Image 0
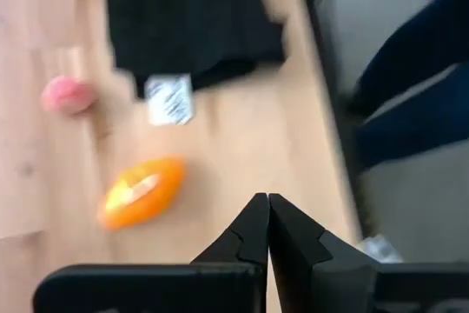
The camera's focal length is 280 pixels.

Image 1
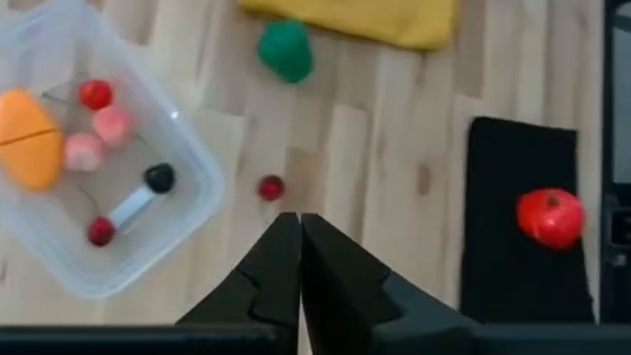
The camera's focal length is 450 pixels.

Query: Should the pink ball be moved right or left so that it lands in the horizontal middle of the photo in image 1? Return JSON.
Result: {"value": "right"}
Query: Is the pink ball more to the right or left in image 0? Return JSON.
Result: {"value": "left"}
